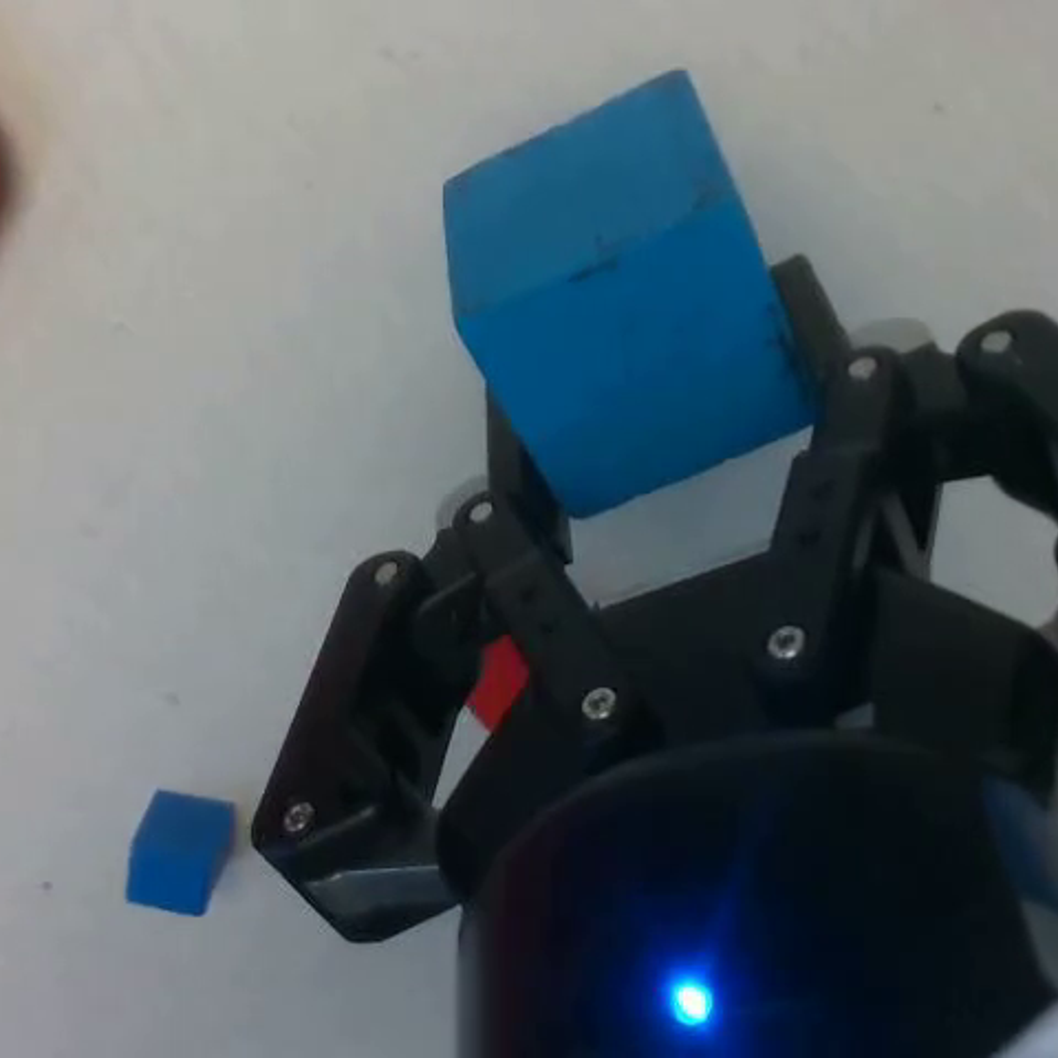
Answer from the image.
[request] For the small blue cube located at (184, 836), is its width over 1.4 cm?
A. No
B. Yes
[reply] B
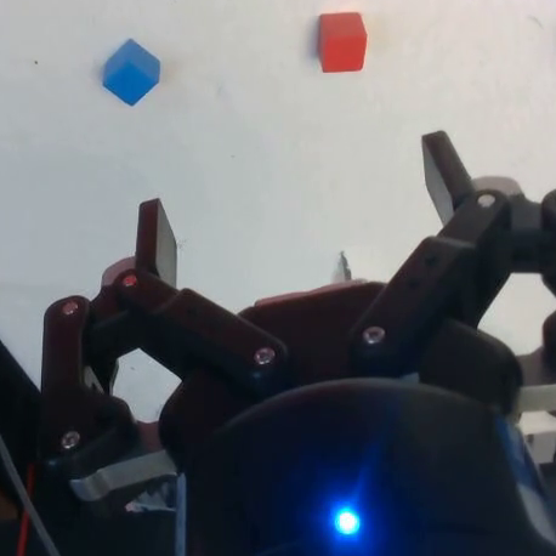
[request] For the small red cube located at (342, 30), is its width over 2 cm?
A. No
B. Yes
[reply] B
